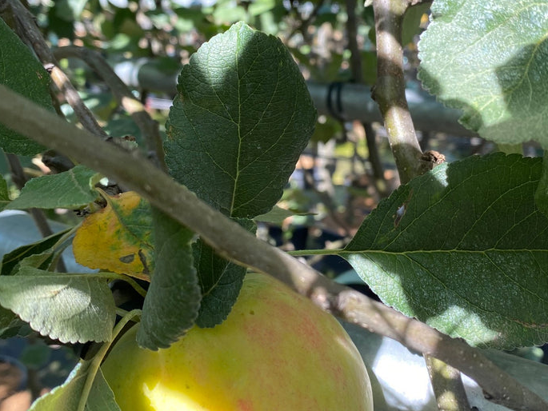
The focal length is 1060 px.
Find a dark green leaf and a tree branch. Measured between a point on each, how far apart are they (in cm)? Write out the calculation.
Dark green leaf: pixel (238, 121), depth ≈ 31.2 cm
Tree branch: pixel (390, 48), depth ≈ 38.4 cm
Offset in the image plane ≈ 6.0 cm
Depth offset = 38.4 − 31.2 = 7.2 cm
Straight-line distance = √(offset in the image plane² + depth offset²) = √(6.0² + 7.2²) = 9.4 cm
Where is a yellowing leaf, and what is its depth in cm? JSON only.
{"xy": [118, 237], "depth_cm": 31.3}
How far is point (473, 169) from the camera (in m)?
0.305
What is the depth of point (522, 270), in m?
0.306
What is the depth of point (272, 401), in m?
0.304
